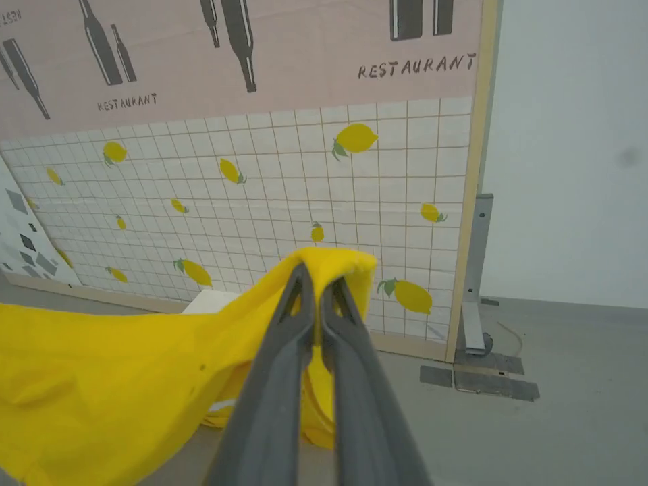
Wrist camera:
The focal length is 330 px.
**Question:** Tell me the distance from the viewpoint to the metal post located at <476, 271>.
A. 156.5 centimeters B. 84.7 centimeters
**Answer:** B. 84.7 centimeters

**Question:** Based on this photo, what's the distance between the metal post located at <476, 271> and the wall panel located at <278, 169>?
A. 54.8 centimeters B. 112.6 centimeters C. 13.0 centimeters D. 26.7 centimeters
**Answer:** A. 54.8 centimeters

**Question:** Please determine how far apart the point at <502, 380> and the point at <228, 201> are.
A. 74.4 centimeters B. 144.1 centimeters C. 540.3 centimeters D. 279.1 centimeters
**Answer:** A. 74.4 centimeters

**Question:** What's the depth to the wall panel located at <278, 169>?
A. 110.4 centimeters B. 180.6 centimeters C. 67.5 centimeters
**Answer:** C. 67.5 centimeters

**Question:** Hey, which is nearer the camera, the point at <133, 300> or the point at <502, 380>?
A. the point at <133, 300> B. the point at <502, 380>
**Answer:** B. the point at <502, 380>

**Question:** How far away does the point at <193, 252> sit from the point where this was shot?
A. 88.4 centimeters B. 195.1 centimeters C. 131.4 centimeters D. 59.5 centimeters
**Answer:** A. 88.4 centimeters

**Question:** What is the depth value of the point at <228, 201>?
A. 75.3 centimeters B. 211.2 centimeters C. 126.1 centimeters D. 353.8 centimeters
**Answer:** A. 75.3 centimeters

